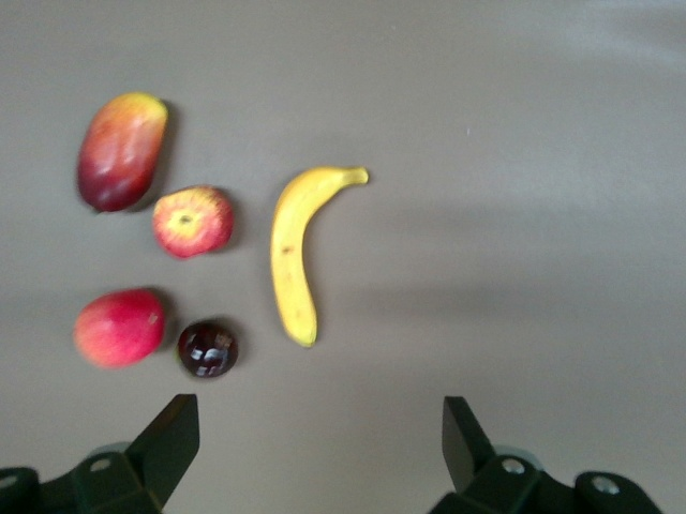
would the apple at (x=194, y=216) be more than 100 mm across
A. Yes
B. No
B
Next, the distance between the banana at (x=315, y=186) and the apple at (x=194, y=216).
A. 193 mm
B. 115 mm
B
